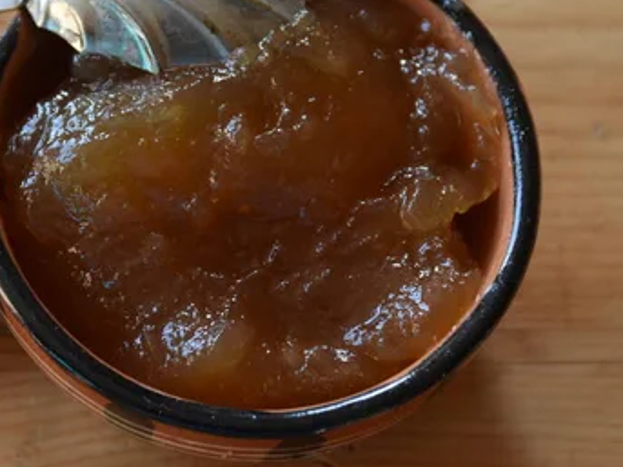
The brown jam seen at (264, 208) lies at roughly 28cm from the camera.
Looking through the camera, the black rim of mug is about 27cm away.
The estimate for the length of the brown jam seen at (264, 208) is 8cm.
